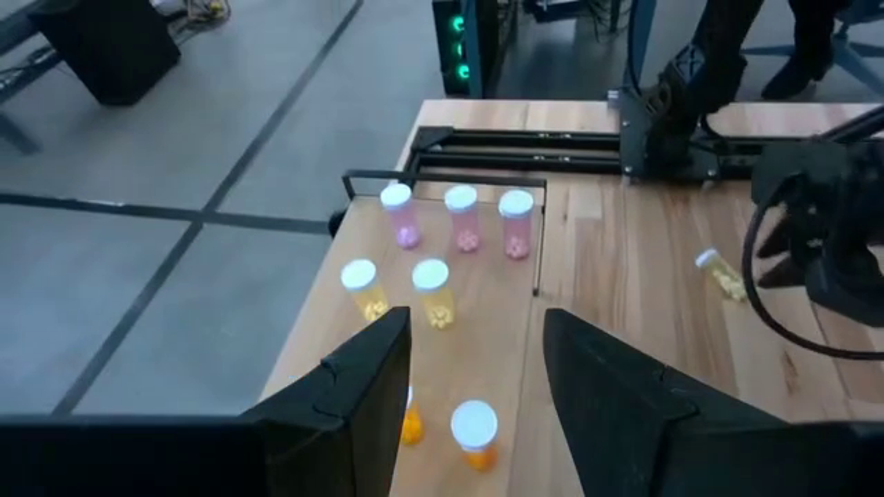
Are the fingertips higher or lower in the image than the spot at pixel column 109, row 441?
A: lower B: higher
B
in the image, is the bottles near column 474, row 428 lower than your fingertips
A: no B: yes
B
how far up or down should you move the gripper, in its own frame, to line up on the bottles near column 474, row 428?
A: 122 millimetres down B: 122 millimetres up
A
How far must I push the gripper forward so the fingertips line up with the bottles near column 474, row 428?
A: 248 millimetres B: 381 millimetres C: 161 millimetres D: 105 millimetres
D
